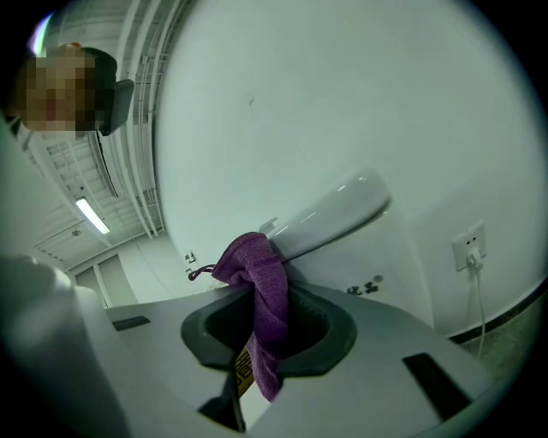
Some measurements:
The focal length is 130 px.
(1) What distance separates the cloth at (260, 290) from the camera in meters?
Solution: Depth: 0.084m.
(2) What distance separates the spot at (208, 130) from the camera in meters?
Solution: Depth: 0.468m.
(3) What distance separates the spot at (233, 157) from the camera in meters?
Solution: Depth: 0.428m.
(4) What distance separates the spot at (235, 162) from the camera in meters?
Solution: Depth: 0.430m.
(5) What distance separates the spot at (213, 196) from the camera in meters?
Solution: Depth: 0.607m.
